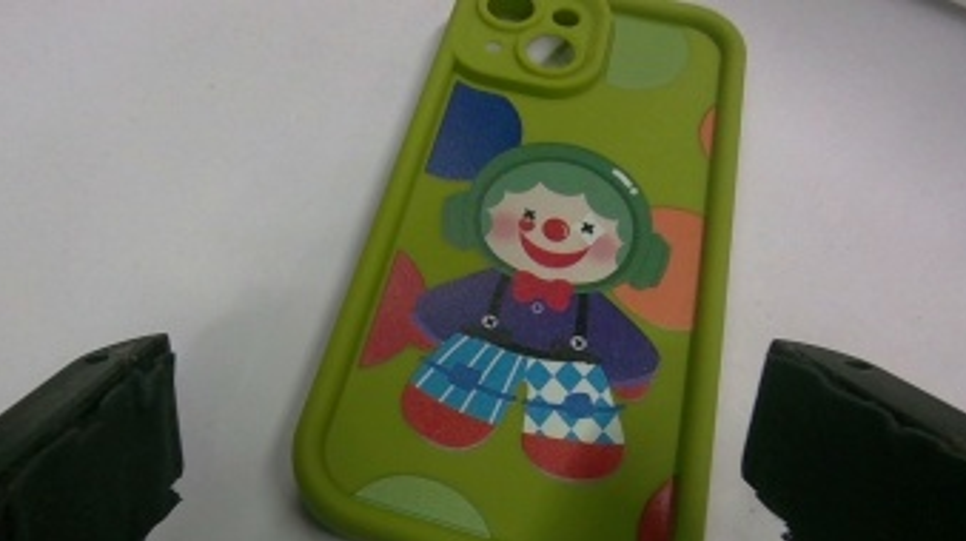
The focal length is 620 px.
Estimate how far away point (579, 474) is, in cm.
11.3
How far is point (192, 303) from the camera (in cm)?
14.0
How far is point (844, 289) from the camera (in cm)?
14.0
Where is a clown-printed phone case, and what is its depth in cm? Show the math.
Pixel: (508, 431)
Edges: (354, 281), (723, 315)
Apparent size = sqrt((723 - 354)^2 + (315 - 281)^2) = 371 px
Actual size: about 7.5 cm
Distance from the camera = focal length * actual size / apparent size = 620 * 7.5 / 371 = 12.5 cm
